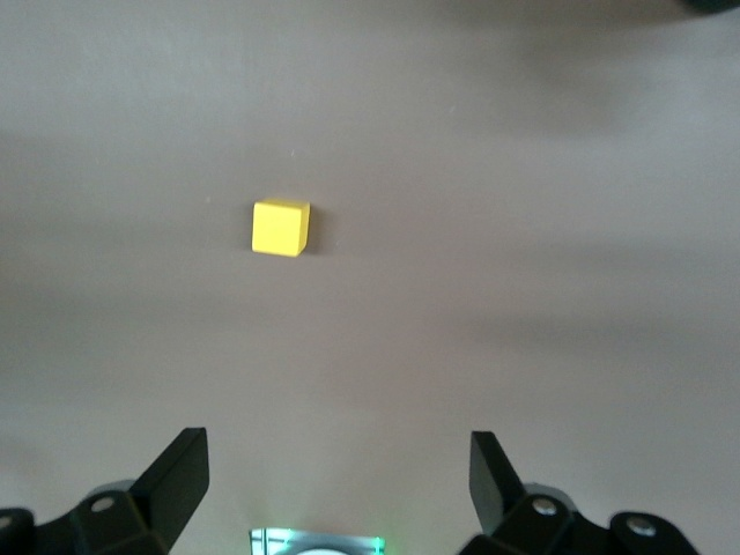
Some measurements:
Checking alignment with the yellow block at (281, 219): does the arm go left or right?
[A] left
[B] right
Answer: A
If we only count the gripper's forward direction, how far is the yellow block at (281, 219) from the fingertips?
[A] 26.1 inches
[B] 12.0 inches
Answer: B
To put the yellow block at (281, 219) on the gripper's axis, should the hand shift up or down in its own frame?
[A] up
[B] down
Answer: A
